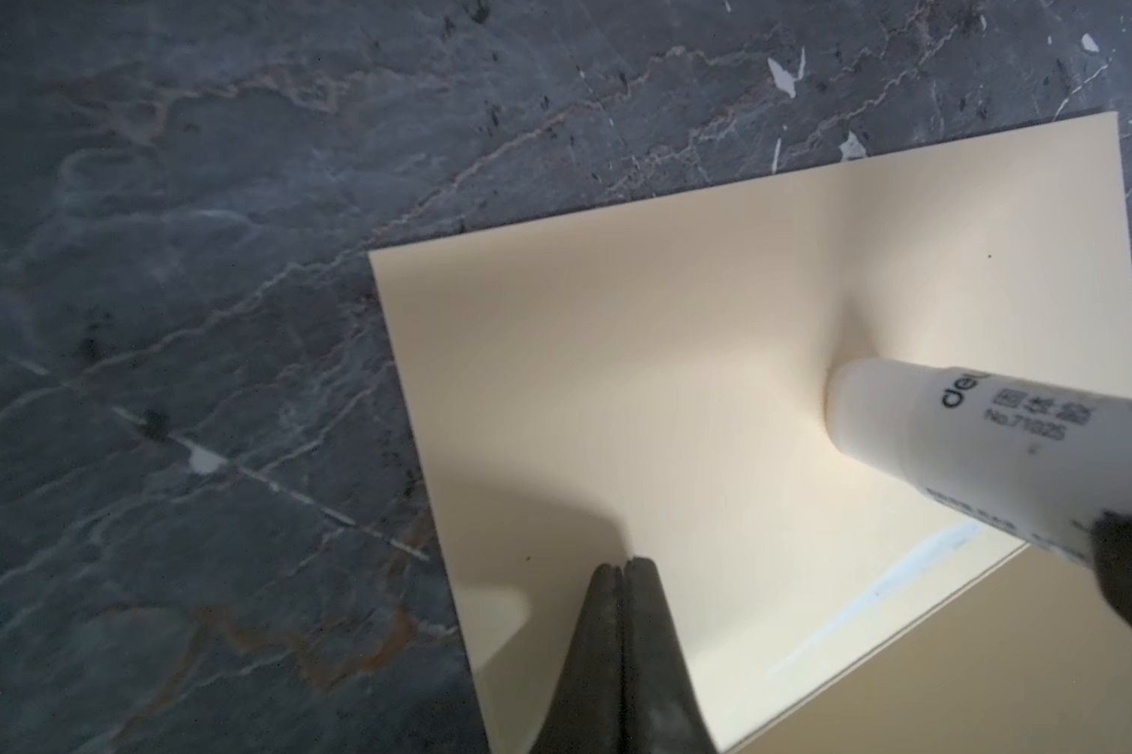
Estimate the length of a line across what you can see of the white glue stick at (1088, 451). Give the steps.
Physical span ≈ 2.3 cm
Edges: (1070, 557), (1099, 395)
Span in the image = √((1099 − 1070)² + (557 − 395)²) = 165 px
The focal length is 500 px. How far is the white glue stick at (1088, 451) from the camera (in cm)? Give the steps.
Distance = focal length × physical span ÷ span in the image = 500 × 2.3 ÷ 165 = 7.0 cm
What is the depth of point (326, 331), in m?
0.08
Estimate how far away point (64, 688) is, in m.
0.07
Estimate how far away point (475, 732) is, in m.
0.09
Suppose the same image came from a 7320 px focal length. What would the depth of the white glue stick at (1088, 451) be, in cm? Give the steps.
Distance = focal length × physical span ÷ span in the image = 7320 × 2.3 ÷ 165 = 102.0 cm
